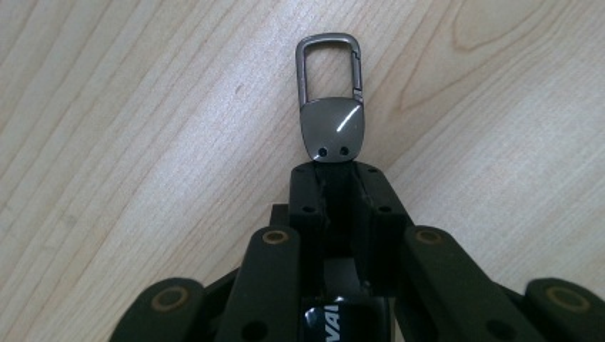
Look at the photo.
depth to the metal keychain clip: 8.8 centimetres
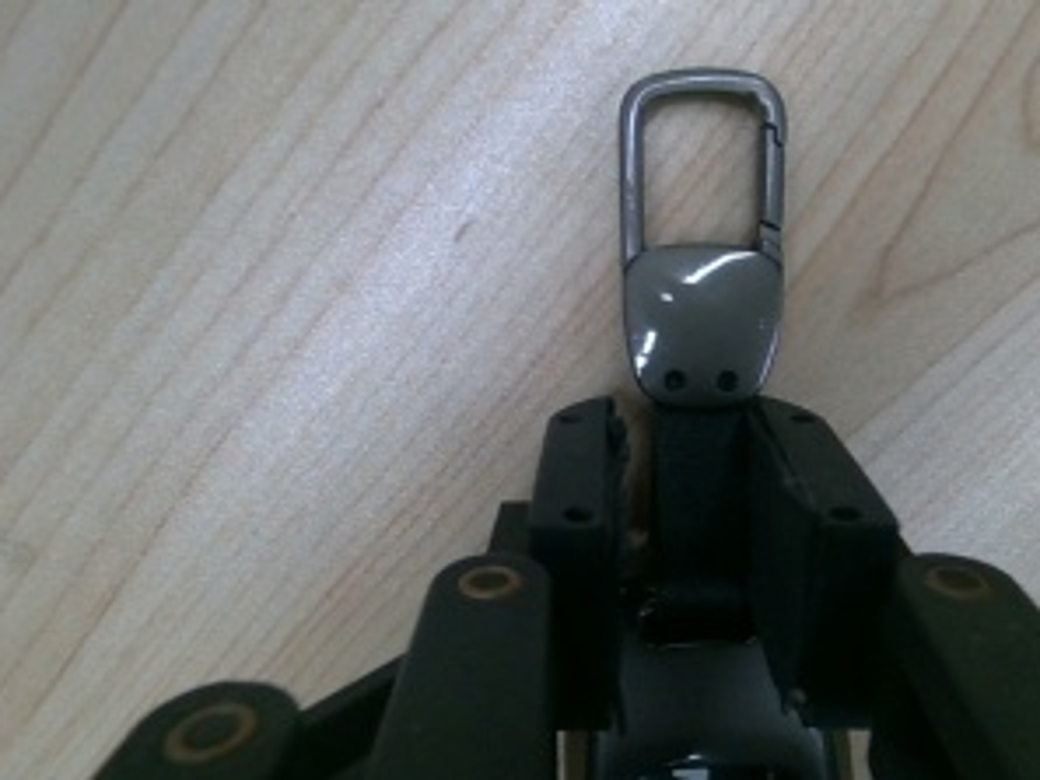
depth to the metal keychain clip: 8.5 centimetres
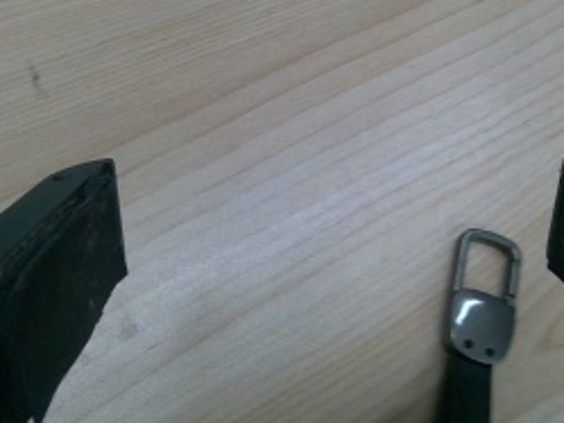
depth to the metal clip: 15.5 centimetres
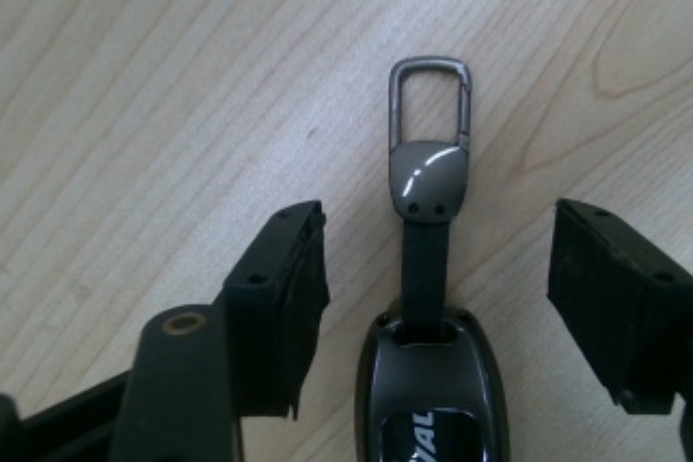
depth to the metal keychain clip at 426,160: 11.9 centimetres
